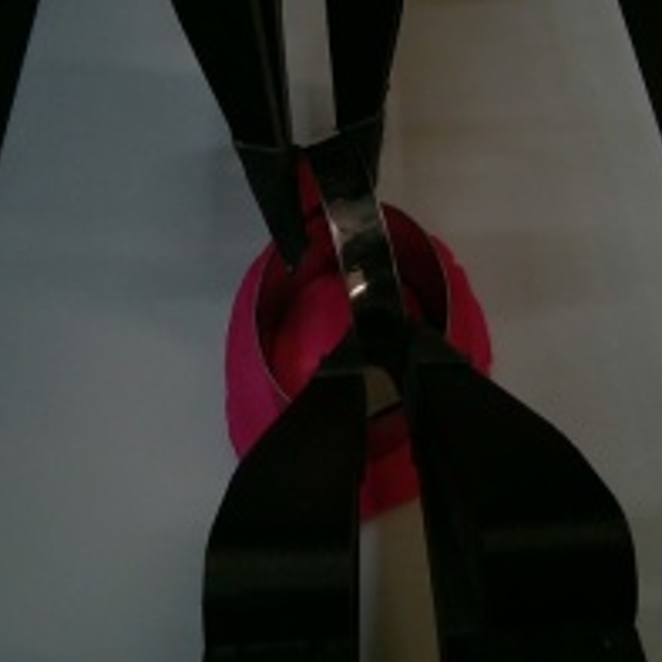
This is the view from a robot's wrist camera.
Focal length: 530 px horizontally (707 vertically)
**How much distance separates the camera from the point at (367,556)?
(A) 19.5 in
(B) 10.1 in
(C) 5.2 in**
(C)

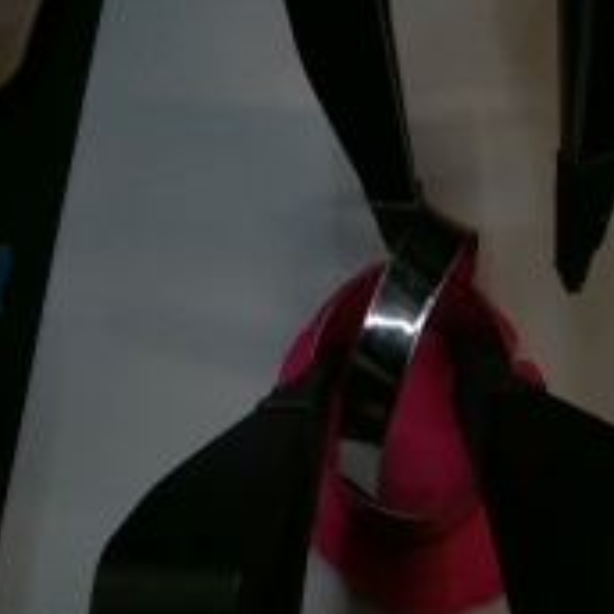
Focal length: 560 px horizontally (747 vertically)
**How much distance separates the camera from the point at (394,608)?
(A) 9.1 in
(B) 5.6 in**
(B)

